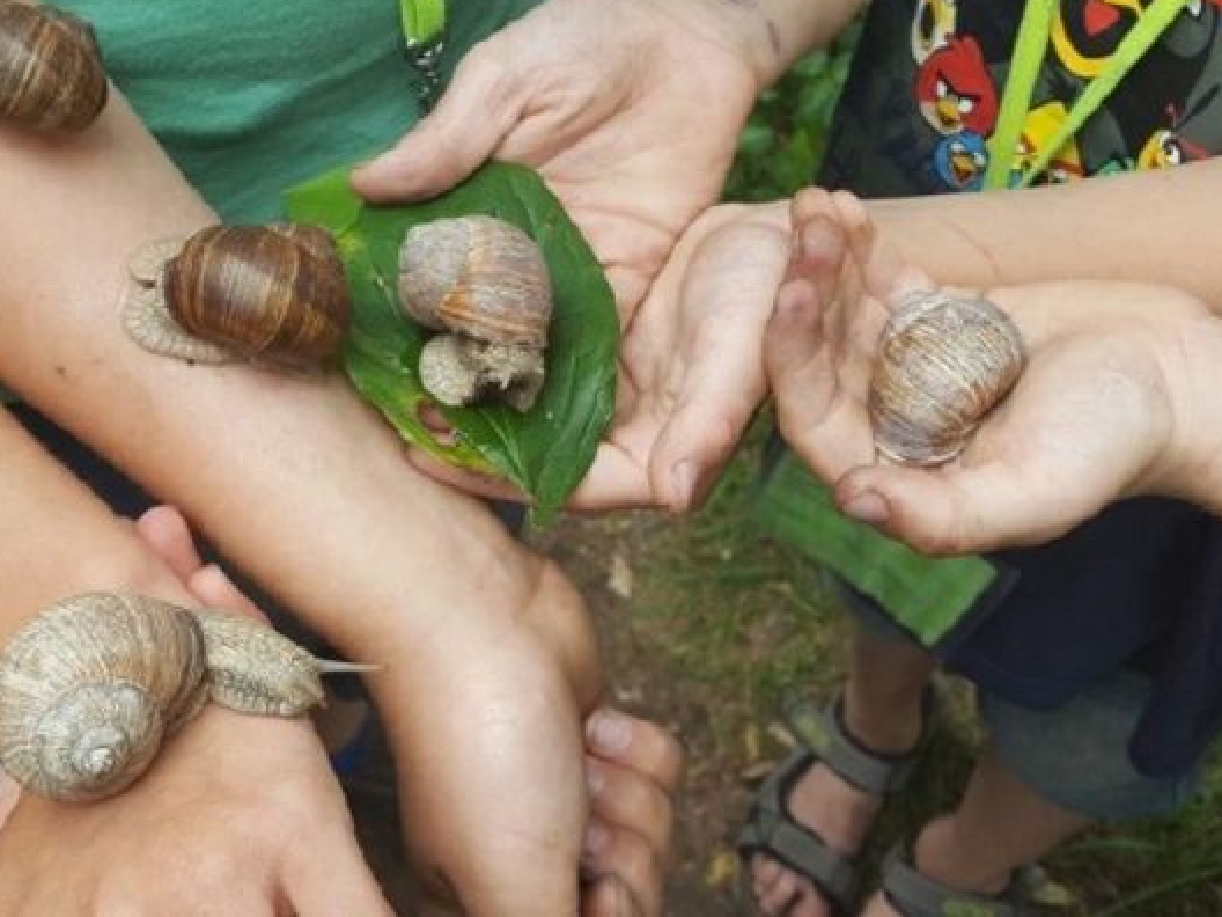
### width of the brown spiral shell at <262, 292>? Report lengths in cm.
3.4 cm.

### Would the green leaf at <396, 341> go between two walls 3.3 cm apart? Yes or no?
No.

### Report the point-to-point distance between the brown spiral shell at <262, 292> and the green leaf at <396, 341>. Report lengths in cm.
4.0 cm.

